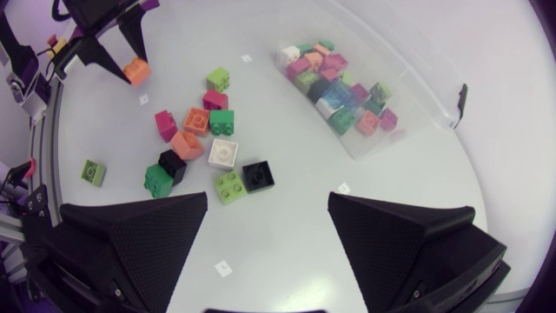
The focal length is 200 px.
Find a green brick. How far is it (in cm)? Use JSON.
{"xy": [228, 183], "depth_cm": 22.6}
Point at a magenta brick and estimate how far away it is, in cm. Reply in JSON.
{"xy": [167, 127], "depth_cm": 23.0}
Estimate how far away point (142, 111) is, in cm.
26.7
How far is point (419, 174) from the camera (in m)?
0.303
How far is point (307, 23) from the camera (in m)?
0.214
